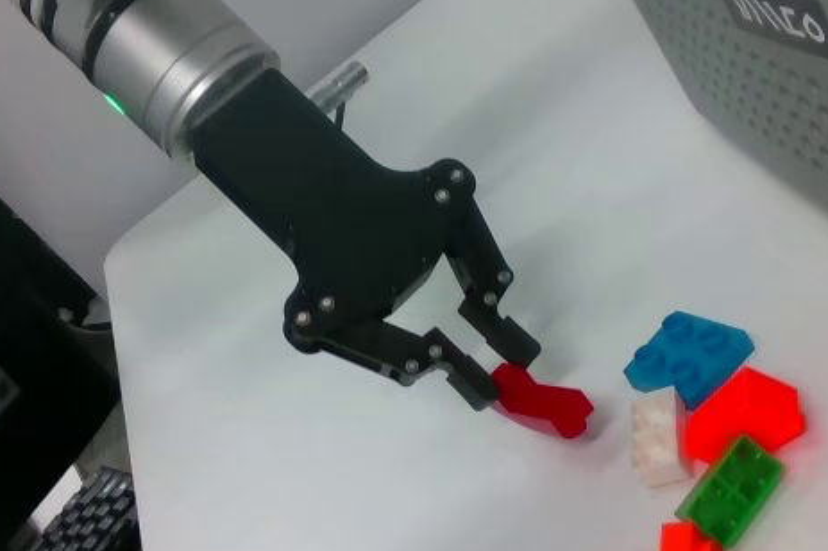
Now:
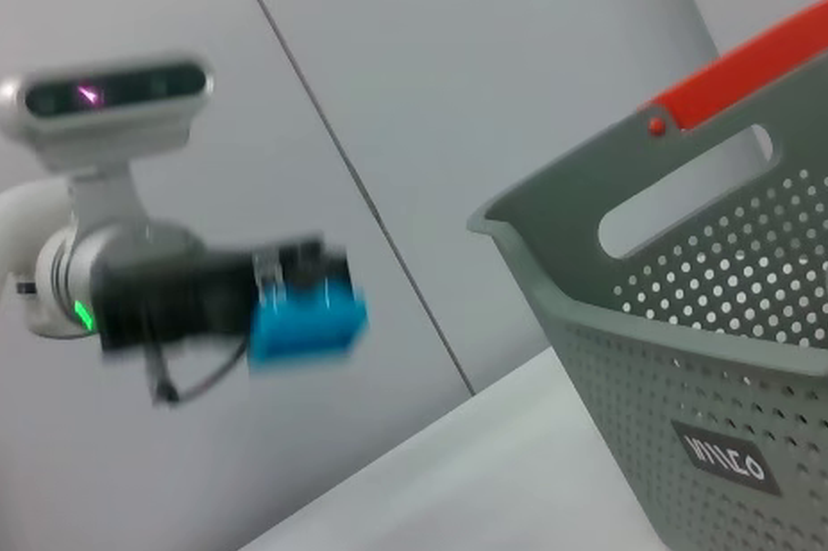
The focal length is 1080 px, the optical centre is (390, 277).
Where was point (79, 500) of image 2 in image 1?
[69, 95]
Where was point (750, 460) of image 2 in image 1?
[808, 19]
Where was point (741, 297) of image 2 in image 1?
out of view
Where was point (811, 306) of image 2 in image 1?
out of view
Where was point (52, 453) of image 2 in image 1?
[29, 47]
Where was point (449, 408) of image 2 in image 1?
out of view
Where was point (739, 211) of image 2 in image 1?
out of view
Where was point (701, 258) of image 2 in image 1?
out of view
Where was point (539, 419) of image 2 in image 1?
out of view
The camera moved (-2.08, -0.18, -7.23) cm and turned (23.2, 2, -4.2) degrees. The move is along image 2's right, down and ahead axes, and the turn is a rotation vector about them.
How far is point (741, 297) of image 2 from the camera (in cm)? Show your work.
In image 1: out of view, so can't triangulate
Depth by eye ≈ 57.6 cm
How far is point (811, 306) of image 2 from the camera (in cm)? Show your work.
In image 1: out of view, so can't triangulate
Depth by eye ≈ 58.2 cm
